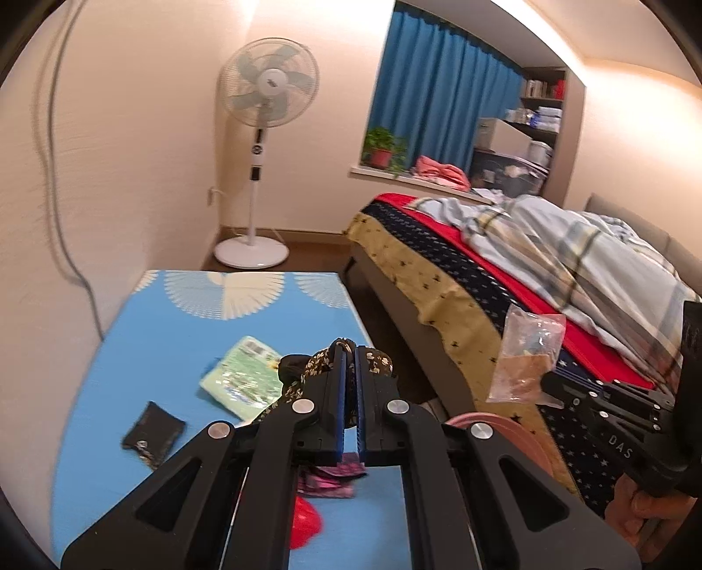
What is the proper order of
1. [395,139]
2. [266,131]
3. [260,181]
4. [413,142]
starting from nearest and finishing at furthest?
[266,131], [260,181], [395,139], [413,142]

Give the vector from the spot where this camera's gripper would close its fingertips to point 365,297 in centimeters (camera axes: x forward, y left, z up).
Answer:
(111.1, -6.3, -1.6)

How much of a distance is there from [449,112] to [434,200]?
5.603 ft

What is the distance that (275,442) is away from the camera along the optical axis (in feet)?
0.20

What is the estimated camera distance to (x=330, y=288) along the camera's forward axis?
0.57 m

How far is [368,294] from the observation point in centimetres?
126.7

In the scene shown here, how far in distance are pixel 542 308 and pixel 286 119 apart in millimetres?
1194

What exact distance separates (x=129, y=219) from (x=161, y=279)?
15.0 centimetres

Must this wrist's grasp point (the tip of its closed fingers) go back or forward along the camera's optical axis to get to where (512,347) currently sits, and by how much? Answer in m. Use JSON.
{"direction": "forward", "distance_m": 0.061}

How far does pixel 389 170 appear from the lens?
1.75 metres

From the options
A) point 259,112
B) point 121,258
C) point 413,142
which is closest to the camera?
point 121,258

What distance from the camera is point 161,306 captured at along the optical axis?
0.41 m

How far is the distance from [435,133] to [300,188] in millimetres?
1420

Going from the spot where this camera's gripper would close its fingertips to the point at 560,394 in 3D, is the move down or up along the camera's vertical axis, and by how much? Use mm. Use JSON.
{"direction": "down", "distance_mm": 44}

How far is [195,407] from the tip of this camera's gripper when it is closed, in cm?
27.3

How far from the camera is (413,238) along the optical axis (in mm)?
792

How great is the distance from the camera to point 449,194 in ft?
5.61

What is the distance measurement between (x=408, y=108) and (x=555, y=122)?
4.803ft

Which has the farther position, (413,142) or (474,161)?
(474,161)

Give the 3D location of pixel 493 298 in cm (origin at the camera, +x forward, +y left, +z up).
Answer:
(48.4, -28.2, -2.3)

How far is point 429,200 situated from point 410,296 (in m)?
0.38

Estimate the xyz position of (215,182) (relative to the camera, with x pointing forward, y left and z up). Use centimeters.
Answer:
(115.7, 67.7, 51.9)

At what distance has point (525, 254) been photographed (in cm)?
52.6

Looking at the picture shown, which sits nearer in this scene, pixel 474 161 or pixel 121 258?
pixel 121 258

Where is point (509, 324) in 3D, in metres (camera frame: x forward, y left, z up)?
(0.206, -0.137, -0.033)

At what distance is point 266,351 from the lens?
14.75 inches

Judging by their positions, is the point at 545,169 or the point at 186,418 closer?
the point at 186,418
